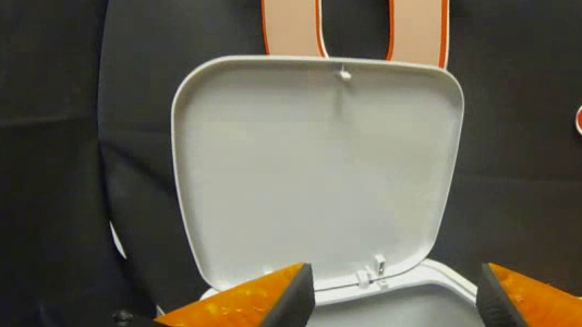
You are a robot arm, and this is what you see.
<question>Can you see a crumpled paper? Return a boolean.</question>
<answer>False</answer>
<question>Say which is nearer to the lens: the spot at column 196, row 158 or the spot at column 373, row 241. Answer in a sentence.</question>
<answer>Pretty sure it's the spot at column 196, row 158.</answer>
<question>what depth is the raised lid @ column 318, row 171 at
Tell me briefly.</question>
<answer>Maybe 251 mm.</answer>
